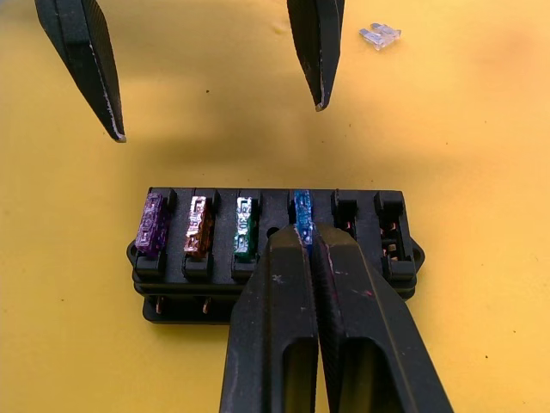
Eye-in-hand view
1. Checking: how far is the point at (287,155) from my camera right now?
approximately 6.4 in
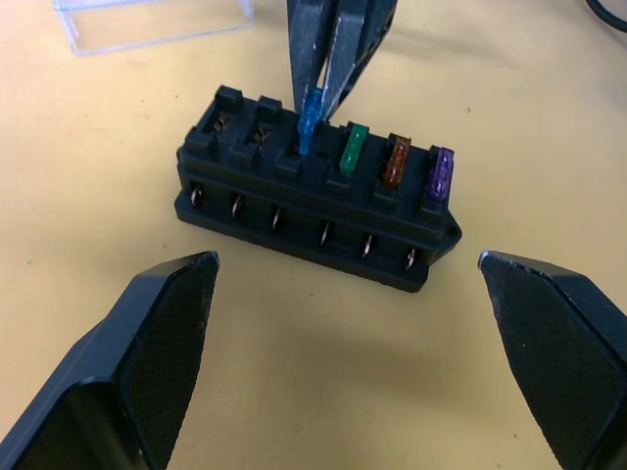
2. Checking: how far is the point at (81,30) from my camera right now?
approximately 7.3 in
